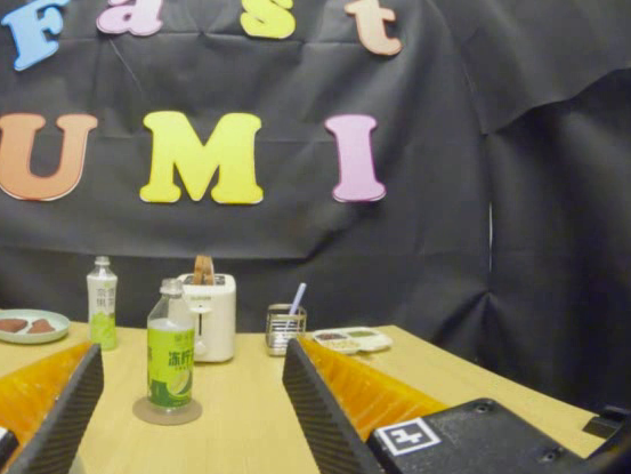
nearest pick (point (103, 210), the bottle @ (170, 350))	bottle @ (170, 350)
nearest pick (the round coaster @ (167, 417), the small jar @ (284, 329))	round coaster
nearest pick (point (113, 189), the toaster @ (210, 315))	toaster @ (210, 315)
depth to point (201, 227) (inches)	35.9
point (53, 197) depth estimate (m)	0.791
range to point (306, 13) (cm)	98.9
